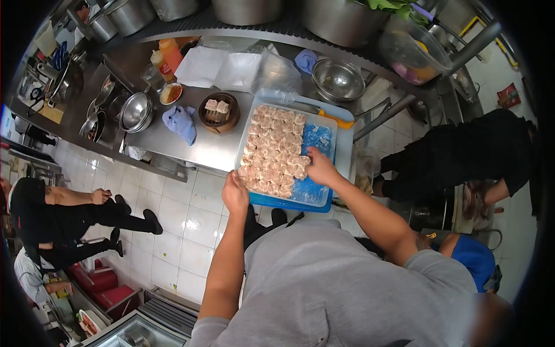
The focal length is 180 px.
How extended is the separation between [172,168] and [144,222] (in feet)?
2.37

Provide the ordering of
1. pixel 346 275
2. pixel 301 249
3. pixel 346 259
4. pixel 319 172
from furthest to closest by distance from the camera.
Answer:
pixel 319 172
pixel 301 249
pixel 346 259
pixel 346 275

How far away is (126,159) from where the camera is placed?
65.7cm

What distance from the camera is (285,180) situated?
0.55 m

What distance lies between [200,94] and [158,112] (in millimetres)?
240

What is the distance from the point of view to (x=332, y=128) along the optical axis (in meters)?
0.59

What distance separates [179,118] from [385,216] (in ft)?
2.37

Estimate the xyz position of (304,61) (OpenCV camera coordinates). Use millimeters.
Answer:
(144, -485, 647)

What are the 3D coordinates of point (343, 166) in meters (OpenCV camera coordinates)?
(0.254, -0.030, 0.592)

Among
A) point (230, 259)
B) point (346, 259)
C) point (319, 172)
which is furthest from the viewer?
point (319, 172)

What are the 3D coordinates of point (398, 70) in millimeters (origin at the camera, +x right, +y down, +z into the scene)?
(225, -183, 213)

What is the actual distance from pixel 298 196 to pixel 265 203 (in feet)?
0.36

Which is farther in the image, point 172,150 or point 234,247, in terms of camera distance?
point 172,150

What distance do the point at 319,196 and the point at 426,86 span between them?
453mm

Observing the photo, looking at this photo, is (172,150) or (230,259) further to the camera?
(172,150)

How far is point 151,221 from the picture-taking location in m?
1.34

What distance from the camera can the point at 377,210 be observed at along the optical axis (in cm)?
35.5

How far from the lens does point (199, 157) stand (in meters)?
0.62

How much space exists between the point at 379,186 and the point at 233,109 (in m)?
1.08

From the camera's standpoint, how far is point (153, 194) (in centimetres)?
139.2

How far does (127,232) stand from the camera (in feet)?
4.23

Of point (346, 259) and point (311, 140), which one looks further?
point (311, 140)

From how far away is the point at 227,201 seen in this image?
500mm
